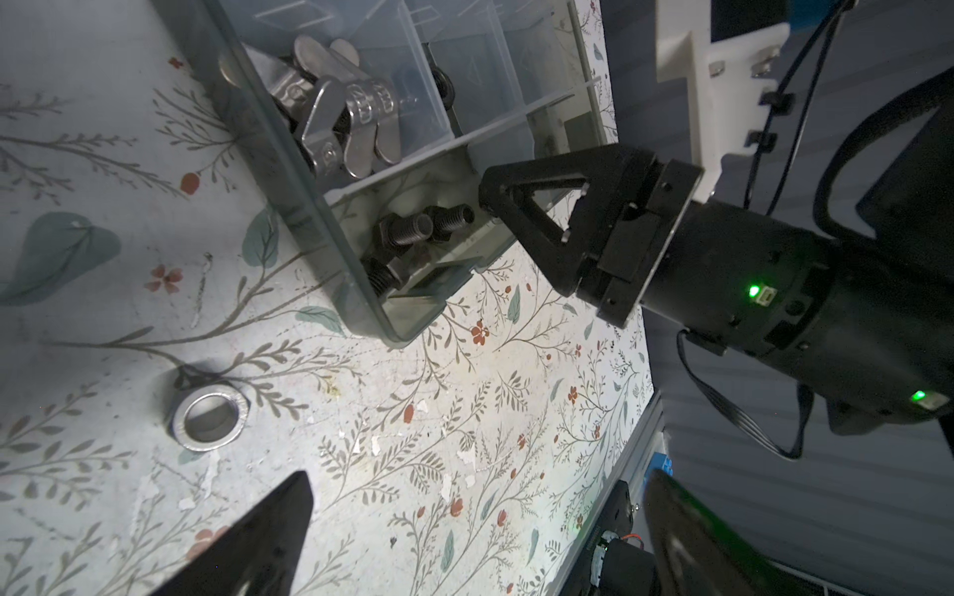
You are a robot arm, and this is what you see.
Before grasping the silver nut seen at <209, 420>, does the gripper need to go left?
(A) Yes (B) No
(A) Yes
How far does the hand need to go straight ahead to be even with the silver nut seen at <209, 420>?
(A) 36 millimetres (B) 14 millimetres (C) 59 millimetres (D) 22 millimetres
(A) 36 millimetres
